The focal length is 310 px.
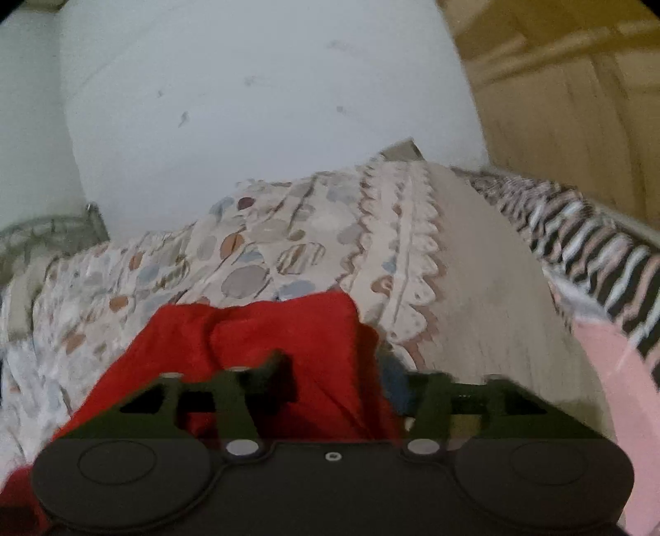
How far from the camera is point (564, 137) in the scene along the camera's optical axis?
0.57m

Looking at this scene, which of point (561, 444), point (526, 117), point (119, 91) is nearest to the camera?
point (561, 444)

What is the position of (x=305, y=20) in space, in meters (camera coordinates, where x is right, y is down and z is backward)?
(-0.131, -1.237, -1.048)

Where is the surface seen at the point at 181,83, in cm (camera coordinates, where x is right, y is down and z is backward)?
(-80.2, -105.8, -122.6)

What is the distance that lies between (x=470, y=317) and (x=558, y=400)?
106mm

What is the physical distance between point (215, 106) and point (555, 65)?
1.44 metres

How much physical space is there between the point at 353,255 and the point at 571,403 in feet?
1.10

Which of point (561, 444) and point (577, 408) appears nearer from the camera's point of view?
point (561, 444)

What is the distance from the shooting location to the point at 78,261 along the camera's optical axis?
2.595 ft

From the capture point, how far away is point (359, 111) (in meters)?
1.23

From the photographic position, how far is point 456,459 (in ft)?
0.17

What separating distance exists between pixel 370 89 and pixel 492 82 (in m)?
0.55

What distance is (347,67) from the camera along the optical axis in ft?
3.74

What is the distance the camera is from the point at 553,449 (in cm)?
4.8

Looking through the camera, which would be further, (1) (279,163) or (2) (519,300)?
(1) (279,163)

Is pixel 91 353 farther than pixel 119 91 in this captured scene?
No

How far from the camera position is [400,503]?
4.3 cm

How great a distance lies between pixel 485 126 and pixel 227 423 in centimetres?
144.2

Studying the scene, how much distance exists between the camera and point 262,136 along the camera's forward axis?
1.33m

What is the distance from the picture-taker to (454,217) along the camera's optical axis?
1.341ft

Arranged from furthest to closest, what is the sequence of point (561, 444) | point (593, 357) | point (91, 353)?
point (91, 353) → point (593, 357) → point (561, 444)

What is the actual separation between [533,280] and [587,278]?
85mm

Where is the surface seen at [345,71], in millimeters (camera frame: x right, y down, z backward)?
(50, -961, -1152)
